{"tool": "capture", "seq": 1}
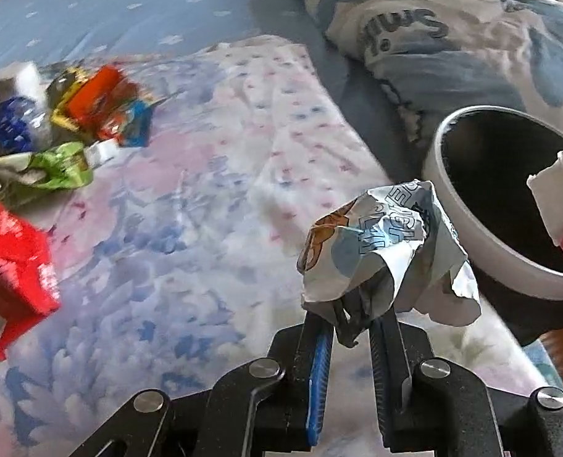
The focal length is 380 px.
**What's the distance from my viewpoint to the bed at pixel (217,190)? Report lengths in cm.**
26.9

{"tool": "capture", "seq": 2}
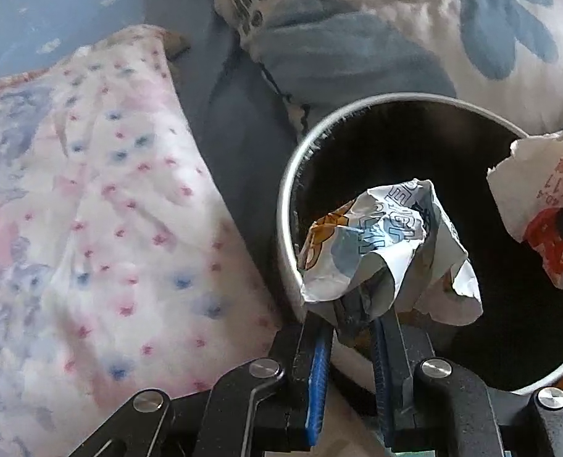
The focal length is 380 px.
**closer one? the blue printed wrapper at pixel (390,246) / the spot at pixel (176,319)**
blue printed wrapper at pixel (390,246)

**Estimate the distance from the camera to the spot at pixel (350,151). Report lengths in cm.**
24.6

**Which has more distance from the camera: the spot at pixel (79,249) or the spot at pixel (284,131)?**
spot at pixel (284,131)

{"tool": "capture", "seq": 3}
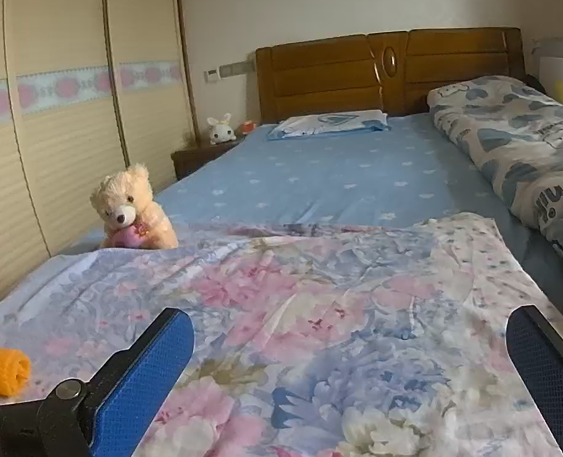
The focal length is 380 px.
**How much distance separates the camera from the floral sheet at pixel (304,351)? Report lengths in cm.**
36.5

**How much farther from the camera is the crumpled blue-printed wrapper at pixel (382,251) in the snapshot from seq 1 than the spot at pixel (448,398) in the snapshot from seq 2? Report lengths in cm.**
2.7

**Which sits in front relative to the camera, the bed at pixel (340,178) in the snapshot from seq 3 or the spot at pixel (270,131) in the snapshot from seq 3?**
bed at pixel (340,178) in the snapshot from seq 3

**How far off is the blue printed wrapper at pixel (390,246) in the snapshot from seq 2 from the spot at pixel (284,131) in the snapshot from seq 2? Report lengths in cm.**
26.3

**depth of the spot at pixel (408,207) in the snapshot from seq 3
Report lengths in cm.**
88.4

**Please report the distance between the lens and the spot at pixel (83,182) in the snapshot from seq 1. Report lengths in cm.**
26.3

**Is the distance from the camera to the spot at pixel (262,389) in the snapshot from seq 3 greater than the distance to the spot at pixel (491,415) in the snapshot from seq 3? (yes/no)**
yes

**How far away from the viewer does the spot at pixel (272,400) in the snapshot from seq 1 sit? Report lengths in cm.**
7.4

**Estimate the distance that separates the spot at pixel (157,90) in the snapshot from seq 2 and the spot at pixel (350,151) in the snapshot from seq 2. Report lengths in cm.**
16.9

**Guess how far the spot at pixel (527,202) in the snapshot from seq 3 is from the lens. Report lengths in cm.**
60.0

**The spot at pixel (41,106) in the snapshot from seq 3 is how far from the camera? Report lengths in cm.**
147.4

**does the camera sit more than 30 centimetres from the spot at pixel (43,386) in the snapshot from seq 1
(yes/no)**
no

